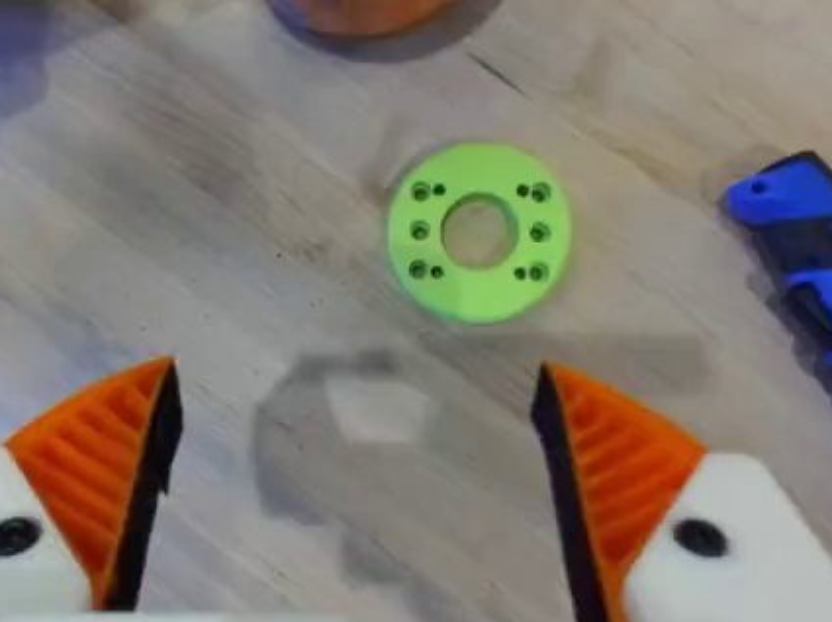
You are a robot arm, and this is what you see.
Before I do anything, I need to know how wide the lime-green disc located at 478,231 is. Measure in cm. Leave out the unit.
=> 8.8
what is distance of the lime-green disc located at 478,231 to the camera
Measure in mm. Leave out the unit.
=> 363
